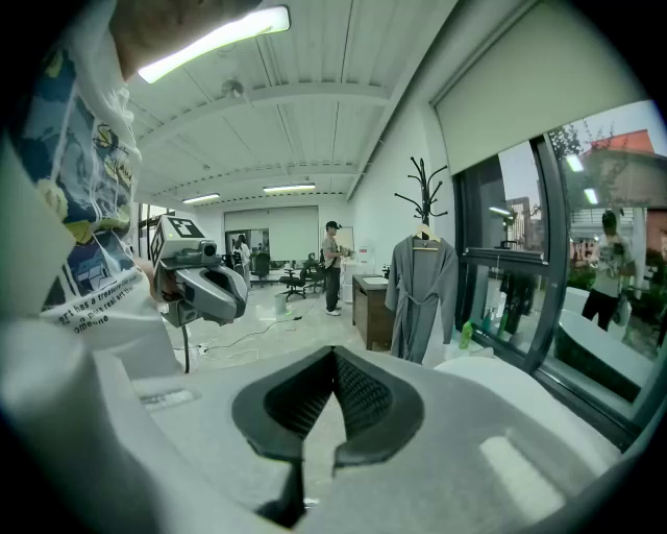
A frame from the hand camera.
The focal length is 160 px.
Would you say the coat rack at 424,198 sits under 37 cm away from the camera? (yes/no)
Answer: no
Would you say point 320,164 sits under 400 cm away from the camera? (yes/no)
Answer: yes
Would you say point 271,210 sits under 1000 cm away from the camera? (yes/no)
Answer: yes
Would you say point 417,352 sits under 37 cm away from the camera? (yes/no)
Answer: no
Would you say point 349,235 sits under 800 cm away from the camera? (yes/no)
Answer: yes
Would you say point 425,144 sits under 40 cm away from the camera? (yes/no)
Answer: no
